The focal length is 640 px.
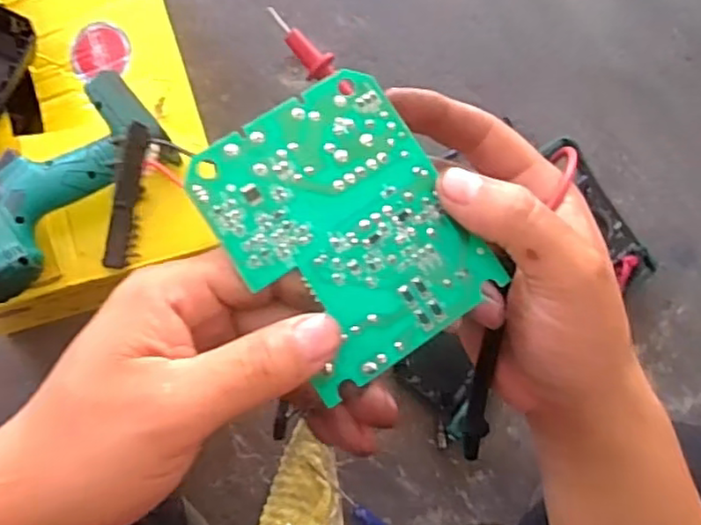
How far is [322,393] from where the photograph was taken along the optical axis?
8.78 inches

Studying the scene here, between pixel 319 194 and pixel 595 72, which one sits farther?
pixel 595 72

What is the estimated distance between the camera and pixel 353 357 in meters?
0.228

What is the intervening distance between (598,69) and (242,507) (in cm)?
70.0

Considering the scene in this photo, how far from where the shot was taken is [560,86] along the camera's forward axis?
827 millimetres

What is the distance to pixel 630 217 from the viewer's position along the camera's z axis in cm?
82.5

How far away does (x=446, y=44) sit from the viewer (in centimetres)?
79.3

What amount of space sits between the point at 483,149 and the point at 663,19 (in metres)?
0.723

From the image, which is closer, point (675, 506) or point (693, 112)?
point (675, 506)

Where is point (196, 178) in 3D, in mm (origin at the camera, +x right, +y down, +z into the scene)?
(-54, -30, 227)

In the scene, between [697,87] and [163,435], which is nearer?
[163,435]

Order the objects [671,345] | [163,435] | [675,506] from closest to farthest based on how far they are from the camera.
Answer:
1. [163,435]
2. [675,506]
3. [671,345]

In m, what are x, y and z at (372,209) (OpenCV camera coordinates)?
(0.008, -0.020, 0.237)

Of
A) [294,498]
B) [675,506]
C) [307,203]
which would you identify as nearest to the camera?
[307,203]

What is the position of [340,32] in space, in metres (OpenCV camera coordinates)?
(-0.013, -0.287, 0.800)

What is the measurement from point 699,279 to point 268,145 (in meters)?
0.737

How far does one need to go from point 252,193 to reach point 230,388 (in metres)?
0.071

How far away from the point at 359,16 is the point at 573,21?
28.0 cm

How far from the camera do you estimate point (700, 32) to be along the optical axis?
0.835 m

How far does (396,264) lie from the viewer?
0.772 feet

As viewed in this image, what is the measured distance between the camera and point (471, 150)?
0.899 feet

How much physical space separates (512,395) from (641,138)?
657 mm

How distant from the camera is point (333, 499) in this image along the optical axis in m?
0.726
